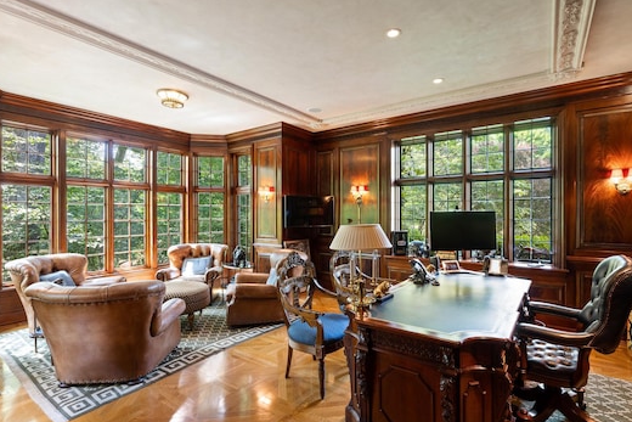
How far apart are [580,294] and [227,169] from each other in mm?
6020

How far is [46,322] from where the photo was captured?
2.69 metres

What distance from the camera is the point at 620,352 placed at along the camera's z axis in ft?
11.0

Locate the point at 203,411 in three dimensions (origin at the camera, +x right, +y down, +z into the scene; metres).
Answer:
(-0.84, 1.50, 2.42)

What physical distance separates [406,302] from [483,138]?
3.55m

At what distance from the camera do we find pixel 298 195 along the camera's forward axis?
19.6 ft

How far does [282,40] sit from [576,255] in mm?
4192

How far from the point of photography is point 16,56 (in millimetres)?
3337

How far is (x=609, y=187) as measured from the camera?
3733 mm

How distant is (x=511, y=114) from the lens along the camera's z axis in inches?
172

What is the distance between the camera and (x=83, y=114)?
508 centimetres

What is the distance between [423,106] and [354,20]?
95.4 inches

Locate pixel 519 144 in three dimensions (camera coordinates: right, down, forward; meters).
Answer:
(2.85, -0.93, 4.48)

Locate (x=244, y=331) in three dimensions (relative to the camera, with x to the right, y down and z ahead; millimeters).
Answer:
(-884, 1514, 4065)

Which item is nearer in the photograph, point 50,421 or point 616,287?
point 616,287

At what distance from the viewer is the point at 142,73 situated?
12.0 feet

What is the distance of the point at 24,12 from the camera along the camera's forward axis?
8.39ft

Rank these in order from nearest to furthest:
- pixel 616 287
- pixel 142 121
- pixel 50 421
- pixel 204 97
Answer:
pixel 616 287 < pixel 50 421 < pixel 204 97 < pixel 142 121

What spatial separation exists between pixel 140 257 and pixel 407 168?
493 cm

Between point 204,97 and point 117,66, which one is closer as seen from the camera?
point 117,66

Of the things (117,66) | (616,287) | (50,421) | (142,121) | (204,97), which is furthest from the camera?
(142,121)

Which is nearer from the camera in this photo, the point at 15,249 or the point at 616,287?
the point at 616,287

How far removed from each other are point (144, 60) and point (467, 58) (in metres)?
3.25
